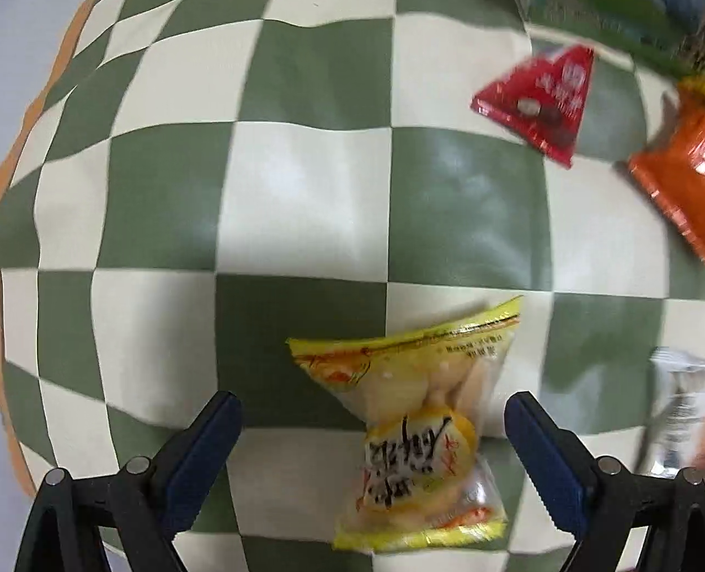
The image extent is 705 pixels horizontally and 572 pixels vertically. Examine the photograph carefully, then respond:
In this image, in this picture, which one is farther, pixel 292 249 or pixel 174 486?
pixel 292 249

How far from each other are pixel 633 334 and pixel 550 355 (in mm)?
49

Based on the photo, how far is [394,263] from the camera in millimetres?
134

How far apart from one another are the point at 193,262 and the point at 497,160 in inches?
5.43

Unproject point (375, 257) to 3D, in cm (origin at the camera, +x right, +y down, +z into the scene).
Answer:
(0.9, -1.1, 13.5)

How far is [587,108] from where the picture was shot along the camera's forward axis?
0.125 metres

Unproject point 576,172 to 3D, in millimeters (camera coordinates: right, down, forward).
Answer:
(102, -54, 125)

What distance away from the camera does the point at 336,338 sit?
131 millimetres

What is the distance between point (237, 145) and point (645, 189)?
20.0 cm

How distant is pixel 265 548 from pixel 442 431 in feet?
0.365

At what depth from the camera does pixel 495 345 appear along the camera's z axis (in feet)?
0.390

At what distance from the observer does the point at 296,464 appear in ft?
0.426

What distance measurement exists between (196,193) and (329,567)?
19.0 cm

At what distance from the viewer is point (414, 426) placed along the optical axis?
0.113m

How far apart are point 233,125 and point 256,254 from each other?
0.206 ft

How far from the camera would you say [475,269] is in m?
0.130

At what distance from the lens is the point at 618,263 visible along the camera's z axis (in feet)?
0.395

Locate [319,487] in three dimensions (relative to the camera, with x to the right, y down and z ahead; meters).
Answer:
(-0.016, 0.088, 0.128)

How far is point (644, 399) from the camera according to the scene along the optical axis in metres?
0.114

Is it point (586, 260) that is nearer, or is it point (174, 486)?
point (174, 486)
